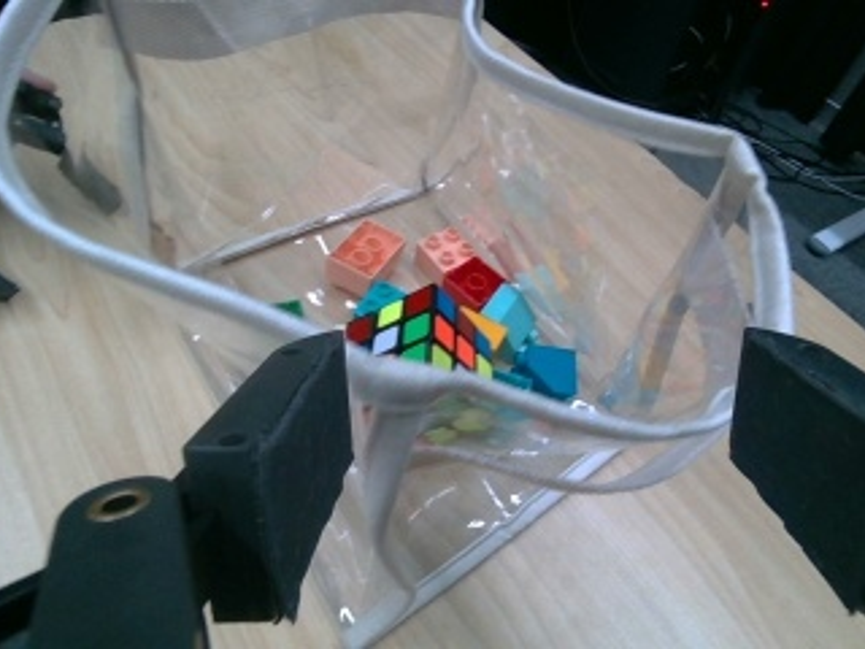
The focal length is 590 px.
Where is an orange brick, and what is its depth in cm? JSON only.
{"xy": [366, 252], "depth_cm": 37.2}
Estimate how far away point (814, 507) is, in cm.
7.7
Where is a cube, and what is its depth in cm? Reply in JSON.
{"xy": [420, 325], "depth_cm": 28.1}
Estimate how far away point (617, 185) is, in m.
0.509
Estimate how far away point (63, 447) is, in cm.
28.3
